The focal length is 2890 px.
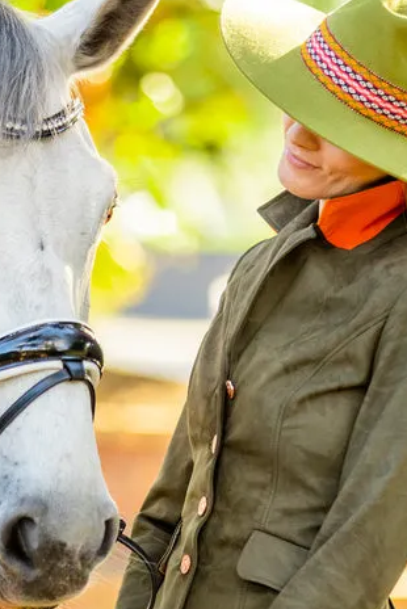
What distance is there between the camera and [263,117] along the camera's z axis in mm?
54931

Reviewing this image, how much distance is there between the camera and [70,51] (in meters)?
5.03

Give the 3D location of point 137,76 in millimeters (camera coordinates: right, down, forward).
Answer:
(-367, -1260, 16076)

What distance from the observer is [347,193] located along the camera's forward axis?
415 cm

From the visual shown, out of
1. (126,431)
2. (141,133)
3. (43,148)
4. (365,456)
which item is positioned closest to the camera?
(365,456)

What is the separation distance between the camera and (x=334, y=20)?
13.3 feet

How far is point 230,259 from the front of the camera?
7358 cm

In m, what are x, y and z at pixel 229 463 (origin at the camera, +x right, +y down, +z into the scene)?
(0.04, 0.23, 4.19)

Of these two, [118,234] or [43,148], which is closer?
[43,148]

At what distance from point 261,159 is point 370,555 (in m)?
64.2

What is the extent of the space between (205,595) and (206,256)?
6908 cm

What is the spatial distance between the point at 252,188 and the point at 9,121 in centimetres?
7465

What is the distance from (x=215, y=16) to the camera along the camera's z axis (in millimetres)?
16788

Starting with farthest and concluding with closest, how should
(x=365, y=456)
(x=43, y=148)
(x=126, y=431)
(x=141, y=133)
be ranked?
(x=141, y=133) → (x=126, y=431) → (x=43, y=148) → (x=365, y=456)

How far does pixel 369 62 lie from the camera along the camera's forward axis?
3.97 m

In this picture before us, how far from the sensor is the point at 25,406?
4.17 m

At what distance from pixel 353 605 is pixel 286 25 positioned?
1.04 m

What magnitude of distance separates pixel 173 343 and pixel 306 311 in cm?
4543

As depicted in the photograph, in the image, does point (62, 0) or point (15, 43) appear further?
point (62, 0)

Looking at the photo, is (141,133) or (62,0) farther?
(141,133)

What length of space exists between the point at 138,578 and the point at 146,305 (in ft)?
216

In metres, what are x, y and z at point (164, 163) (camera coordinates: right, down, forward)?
(-0.24, -0.86, 17.72)

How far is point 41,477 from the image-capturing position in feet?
13.4
